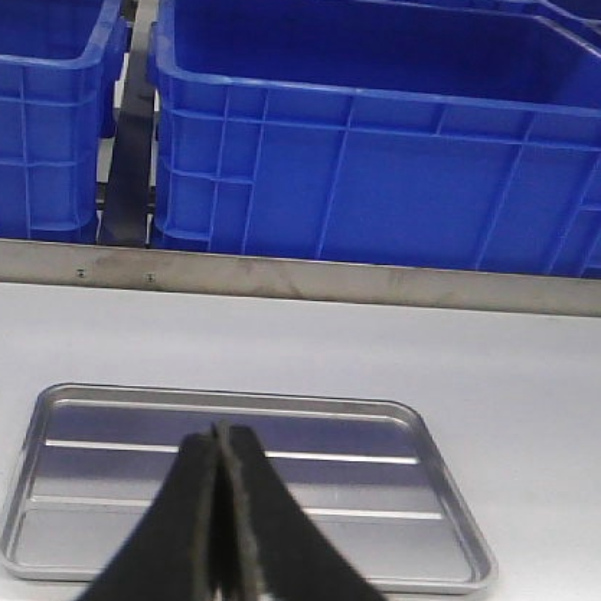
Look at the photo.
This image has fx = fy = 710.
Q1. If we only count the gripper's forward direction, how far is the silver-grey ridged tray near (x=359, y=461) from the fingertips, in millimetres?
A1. 255

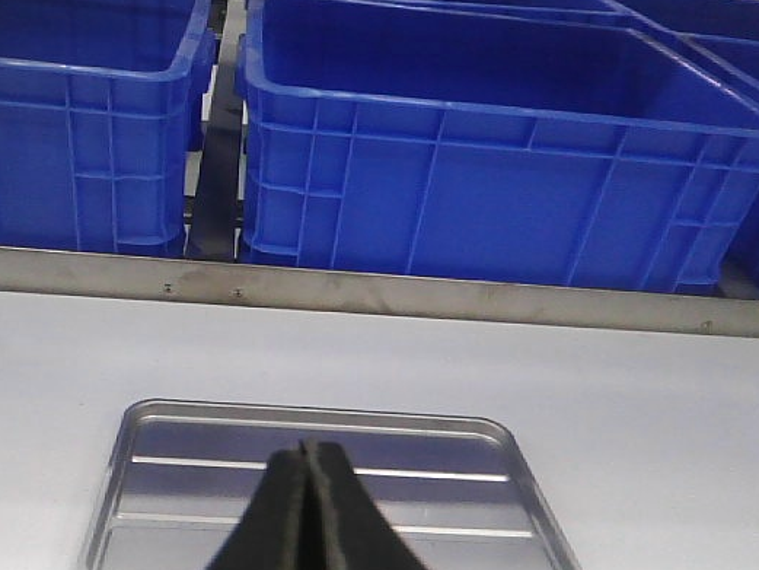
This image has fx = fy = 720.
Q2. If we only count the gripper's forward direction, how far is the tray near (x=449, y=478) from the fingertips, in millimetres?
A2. 256

